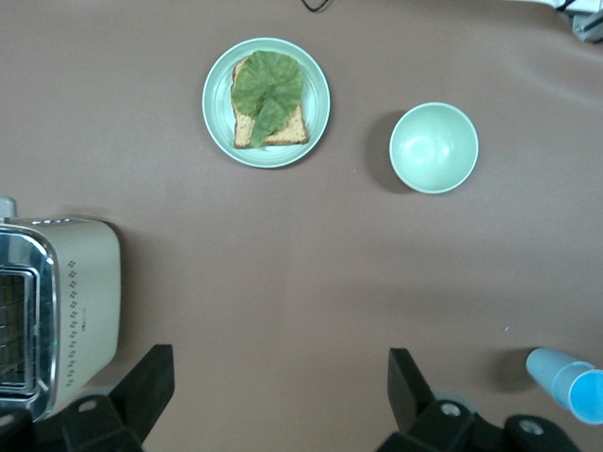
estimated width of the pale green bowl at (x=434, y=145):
0.131 meters
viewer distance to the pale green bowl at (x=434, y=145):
0.589 meters
